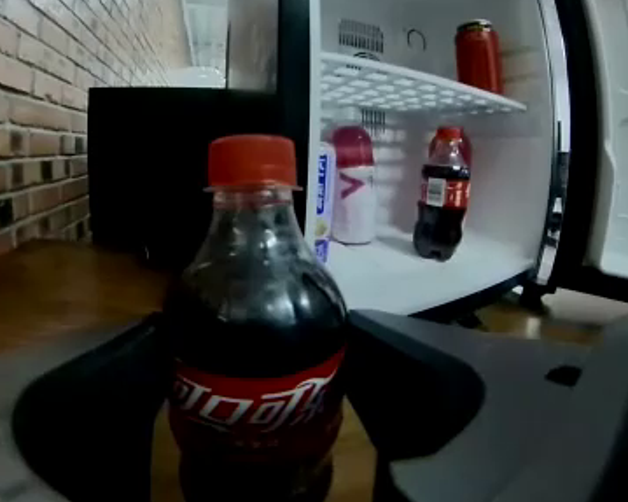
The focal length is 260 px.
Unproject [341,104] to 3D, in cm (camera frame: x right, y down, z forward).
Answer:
(4.8, -20.1, 33.8)

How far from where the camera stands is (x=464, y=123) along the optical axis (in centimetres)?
39.0

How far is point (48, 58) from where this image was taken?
254mm

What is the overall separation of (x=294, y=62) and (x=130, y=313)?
295 millimetres

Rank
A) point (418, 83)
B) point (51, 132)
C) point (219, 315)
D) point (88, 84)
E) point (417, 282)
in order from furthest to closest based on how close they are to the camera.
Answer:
point (88, 84) → point (51, 132) → point (417, 282) → point (418, 83) → point (219, 315)

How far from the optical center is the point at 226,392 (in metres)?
0.096

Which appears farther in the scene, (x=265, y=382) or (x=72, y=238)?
(x=72, y=238)

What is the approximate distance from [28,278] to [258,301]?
0.384m

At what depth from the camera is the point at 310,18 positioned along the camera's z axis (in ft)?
0.414

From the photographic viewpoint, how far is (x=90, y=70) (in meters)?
0.423

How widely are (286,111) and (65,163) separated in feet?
2.043

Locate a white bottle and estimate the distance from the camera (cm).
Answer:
(348, 184), 33.7 cm

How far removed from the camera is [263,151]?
0.094m

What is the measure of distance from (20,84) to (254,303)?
1.822 ft

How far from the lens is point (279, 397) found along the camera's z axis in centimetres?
10.0

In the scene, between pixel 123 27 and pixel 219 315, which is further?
pixel 123 27

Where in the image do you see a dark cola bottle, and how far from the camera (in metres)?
(258, 334), 0.091 metres

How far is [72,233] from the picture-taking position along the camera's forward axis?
48.9 centimetres

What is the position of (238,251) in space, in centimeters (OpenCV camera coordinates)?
(-2.8, 0.1, 9.7)
